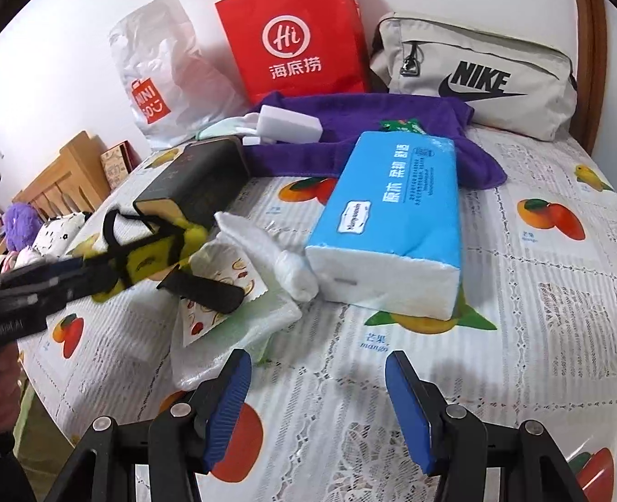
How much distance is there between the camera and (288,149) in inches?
11.81

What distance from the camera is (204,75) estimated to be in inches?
17.29

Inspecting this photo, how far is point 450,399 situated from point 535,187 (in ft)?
0.848

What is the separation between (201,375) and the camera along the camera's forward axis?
0.465 feet

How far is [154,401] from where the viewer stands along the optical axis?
0.535 feet

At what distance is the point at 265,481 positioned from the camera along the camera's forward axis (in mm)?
116

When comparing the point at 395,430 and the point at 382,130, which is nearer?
the point at 395,430

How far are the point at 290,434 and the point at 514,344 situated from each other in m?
0.151

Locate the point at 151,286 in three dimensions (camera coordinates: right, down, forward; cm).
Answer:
(-15.7, 3.1, 24.9)

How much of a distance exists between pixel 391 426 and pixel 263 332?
90 millimetres

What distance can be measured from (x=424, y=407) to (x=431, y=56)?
0.459 meters

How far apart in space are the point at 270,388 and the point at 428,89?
0.450m

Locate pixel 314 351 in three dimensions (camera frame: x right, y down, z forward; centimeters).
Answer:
(0.3, 6.3, 16.9)

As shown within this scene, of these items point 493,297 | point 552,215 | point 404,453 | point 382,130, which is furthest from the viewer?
point 382,130

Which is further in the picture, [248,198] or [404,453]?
[248,198]

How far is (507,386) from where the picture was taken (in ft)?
0.396

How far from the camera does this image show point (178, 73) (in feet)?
1.311

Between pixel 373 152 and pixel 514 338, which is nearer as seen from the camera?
pixel 514 338

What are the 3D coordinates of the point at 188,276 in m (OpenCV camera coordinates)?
(-0.096, 0.019, 0.211)

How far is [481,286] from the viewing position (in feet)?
0.569

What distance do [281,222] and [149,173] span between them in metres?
0.382

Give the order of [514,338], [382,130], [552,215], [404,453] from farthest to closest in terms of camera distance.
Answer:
[382,130], [552,215], [514,338], [404,453]

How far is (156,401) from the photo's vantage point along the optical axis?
0.163m
